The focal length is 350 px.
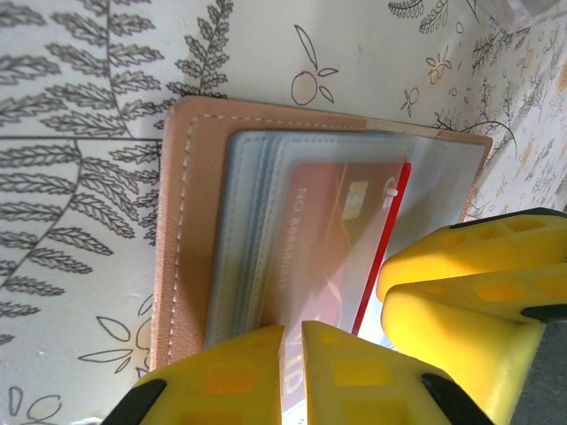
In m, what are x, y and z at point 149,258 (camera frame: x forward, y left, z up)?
(0.072, 0.029, -0.010)

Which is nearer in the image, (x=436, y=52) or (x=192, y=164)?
(x=192, y=164)

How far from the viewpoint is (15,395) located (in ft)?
0.21

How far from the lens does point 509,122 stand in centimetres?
19.6

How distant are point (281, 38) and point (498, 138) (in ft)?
0.56

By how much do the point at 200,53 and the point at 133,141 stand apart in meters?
0.02

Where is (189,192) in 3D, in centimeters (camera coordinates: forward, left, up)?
(6.4, 1.8, 0.4)

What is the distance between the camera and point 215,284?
0.249ft

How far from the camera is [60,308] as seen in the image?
0.06m

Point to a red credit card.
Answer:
(328,230)

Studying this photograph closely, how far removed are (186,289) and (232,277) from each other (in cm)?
1.0

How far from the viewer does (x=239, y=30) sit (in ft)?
0.22

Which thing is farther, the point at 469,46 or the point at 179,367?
the point at 469,46

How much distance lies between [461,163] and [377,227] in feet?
0.20

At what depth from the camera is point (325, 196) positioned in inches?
3.31

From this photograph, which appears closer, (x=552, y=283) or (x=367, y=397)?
(x=367, y=397)

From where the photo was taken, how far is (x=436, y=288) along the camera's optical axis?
0.09 meters

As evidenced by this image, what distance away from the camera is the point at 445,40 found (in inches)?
4.60
